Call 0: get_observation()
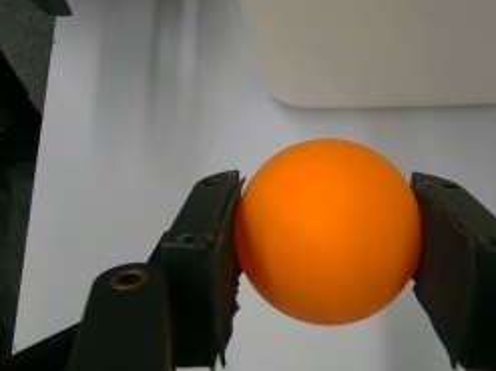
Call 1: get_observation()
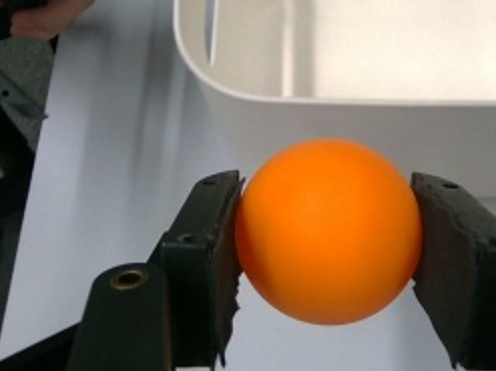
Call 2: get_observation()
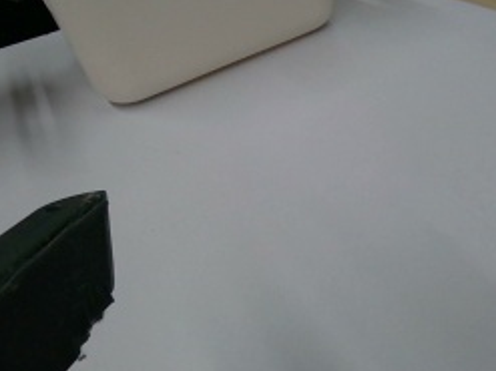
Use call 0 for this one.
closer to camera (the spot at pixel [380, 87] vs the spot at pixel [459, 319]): the spot at pixel [459, 319]
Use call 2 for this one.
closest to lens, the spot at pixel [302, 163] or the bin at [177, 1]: the spot at pixel [302, 163]
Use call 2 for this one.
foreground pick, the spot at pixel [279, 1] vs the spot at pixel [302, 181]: the spot at pixel [302, 181]
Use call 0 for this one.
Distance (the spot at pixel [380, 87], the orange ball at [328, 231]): 0.195 metres
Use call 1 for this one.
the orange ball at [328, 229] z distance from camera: 0.080 metres
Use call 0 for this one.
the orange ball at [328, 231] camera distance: 0.075 metres
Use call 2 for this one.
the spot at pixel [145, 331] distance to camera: 0.220 metres
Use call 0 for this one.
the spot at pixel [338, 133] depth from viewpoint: 0.284 metres
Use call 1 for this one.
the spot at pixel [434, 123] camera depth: 0.165 metres
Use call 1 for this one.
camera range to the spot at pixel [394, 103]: 0.151 metres
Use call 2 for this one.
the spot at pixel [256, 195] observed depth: 0.272 metres
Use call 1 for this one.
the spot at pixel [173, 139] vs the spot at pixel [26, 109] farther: the spot at pixel [173, 139]
